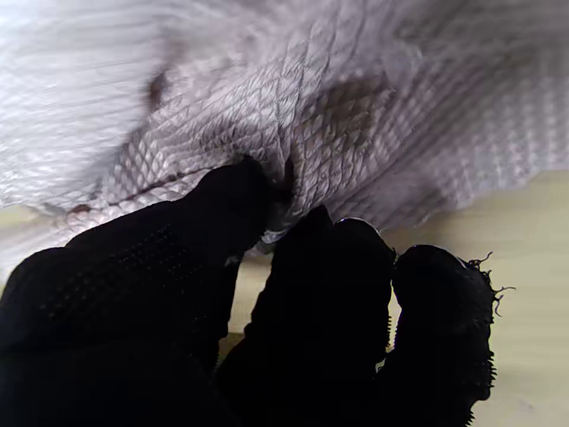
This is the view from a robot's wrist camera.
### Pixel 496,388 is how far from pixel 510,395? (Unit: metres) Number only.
0.02

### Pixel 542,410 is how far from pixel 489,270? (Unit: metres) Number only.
0.21

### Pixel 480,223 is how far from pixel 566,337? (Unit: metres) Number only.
0.11

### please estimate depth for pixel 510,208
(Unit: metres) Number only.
0.12

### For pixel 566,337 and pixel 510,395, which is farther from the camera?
pixel 510,395

